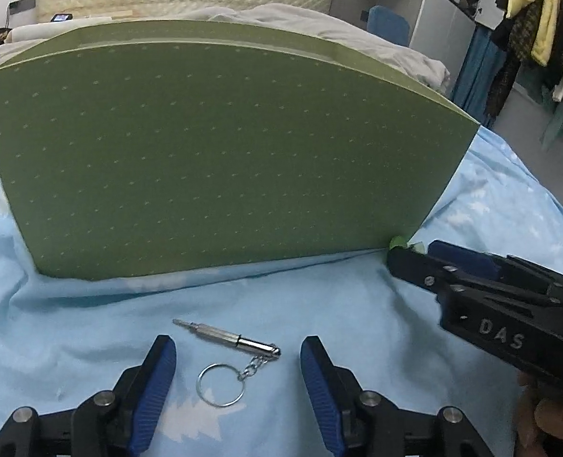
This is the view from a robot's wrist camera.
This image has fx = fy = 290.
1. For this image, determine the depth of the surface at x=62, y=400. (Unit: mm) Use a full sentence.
The distance from the camera to the surface at x=62, y=400 is 77 millimeters.
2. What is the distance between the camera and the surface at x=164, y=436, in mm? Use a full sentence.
The estimated depth of the surface at x=164, y=436 from the camera is 83 millimeters.
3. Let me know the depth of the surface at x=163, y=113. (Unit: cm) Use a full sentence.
The camera sees the surface at x=163, y=113 at a depth of 8.7 centimeters.
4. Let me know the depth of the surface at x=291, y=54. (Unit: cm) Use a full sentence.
The surface at x=291, y=54 lies at roughly 9.1 centimeters from the camera.
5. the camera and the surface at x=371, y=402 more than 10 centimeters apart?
no
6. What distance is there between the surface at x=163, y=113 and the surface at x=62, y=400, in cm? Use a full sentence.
distance from the surface at x=163, y=113 to the surface at x=62, y=400 is roughly 11.7 centimeters
